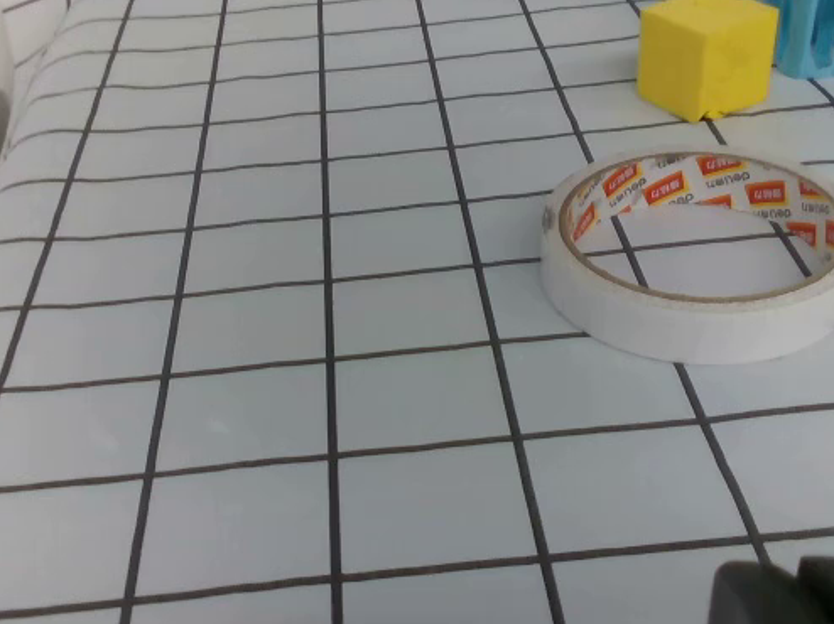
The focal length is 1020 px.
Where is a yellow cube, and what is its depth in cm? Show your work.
Pixel: (708, 53)
Edge pixels: (638, 50), (772, 59)
Apparent span = √((772 − 638)² + (59 − 50)²) = 134 px
Real span ≈ 5.5 cm
Distance from the camera = focal length × real span ÷ apparent span = 1020 × 5.5 ÷ 134 = 41.9 cm
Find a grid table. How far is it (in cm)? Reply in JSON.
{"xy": [276, 464], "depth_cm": 29.3}
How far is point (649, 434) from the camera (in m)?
0.292
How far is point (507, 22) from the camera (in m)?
0.542
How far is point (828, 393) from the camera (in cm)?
30.0
